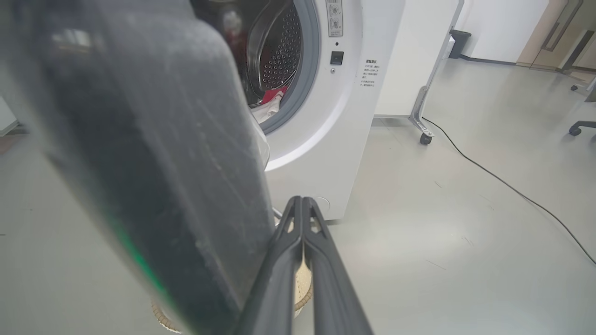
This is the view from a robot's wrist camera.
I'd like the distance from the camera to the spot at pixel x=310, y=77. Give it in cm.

Roughly 38.5cm from the viewpoint.

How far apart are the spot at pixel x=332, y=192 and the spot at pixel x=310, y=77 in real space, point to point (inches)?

Just about 11.3in.

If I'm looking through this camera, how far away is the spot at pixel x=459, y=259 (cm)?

It's about 62.1cm away.

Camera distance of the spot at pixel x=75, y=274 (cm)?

Maybe 50.9cm.

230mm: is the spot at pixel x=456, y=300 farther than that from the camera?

Yes

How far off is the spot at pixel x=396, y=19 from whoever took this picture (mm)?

Its depth is about 345mm.

